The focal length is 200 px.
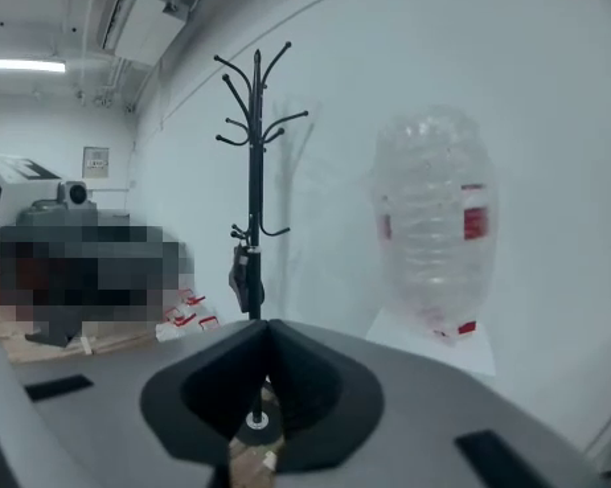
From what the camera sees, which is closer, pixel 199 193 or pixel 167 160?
pixel 199 193

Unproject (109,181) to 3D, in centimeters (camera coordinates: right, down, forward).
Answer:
(-370.1, -111.0, 254.7)

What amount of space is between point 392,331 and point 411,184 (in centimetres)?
34.8

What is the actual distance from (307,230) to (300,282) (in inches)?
9.57

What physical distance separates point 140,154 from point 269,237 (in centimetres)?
316.3

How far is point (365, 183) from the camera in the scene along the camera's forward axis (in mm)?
709

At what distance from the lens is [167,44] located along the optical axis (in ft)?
3.98

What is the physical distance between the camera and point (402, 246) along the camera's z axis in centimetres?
45.2

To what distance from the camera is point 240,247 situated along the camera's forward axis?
759 mm

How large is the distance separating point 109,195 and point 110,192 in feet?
0.19

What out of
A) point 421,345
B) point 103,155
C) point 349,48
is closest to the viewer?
point 421,345

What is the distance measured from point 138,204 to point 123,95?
229.1cm

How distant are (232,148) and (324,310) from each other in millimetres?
1041

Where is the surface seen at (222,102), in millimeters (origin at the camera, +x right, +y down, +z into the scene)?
(-540, -978, 1088)

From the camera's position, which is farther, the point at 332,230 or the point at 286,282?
the point at 286,282

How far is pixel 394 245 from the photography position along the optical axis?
0.47m

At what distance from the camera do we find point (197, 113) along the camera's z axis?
1286 mm

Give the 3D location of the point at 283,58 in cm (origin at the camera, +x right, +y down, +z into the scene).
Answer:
(-7.0, -96.1, 78.5)

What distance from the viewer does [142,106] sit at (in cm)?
230.2

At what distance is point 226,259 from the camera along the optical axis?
3.997 feet

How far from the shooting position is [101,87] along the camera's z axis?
1.70 metres

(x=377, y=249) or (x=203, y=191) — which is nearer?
(x=377, y=249)

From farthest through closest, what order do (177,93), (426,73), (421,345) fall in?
(177,93), (426,73), (421,345)
